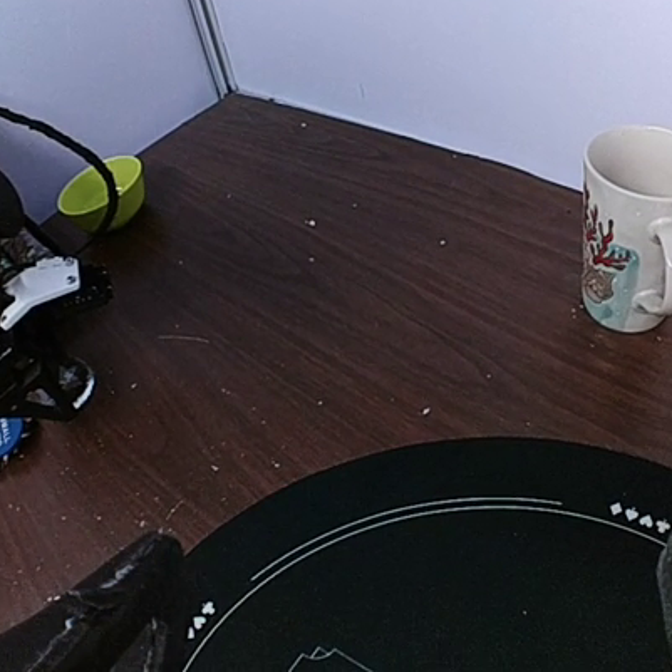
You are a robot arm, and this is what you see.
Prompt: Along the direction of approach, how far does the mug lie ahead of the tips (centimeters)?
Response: 26.2 cm

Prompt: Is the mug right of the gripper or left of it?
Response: right

